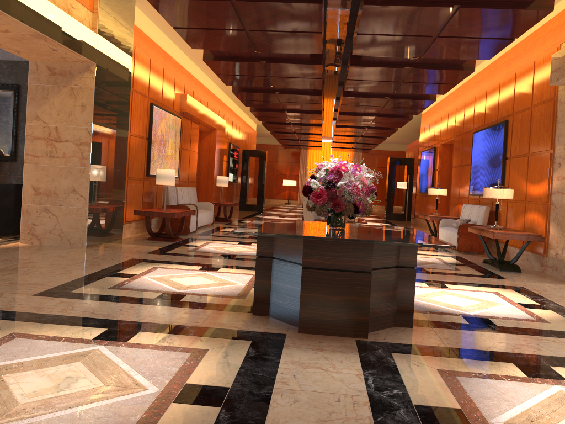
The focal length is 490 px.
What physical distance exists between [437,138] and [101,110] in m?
10.6

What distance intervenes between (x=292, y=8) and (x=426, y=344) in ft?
14.0

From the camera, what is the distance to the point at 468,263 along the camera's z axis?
806cm

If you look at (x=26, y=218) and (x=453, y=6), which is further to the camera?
(x=26, y=218)

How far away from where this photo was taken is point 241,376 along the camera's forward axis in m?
2.77

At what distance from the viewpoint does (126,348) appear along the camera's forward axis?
311cm

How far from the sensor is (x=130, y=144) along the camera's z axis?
8810 mm

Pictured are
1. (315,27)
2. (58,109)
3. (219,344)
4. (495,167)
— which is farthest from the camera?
(495,167)

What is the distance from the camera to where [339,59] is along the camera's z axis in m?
11.5

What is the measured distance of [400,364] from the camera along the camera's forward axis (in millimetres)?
3113

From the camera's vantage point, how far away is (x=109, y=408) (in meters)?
2.29

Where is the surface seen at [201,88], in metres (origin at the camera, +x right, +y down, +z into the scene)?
(-2.26, -2.88, 13.58)

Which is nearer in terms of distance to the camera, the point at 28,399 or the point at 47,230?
the point at 28,399

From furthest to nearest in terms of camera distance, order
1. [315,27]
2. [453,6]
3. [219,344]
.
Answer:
[315,27]
[453,6]
[219,344]

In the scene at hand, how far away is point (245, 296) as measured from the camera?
4764mm

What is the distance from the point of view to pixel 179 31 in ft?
23.7

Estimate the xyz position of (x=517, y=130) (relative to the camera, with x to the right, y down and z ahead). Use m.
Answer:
(4.21, -1.11, 8.75)

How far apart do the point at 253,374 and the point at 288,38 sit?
18.2 ft

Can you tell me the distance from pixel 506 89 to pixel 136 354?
8804mm

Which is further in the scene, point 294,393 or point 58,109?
point 58,109

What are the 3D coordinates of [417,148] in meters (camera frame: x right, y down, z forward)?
(5.94, -1.91, 21.44)

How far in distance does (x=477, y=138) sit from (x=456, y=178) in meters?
1.89

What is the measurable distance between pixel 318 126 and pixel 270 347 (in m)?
14.5
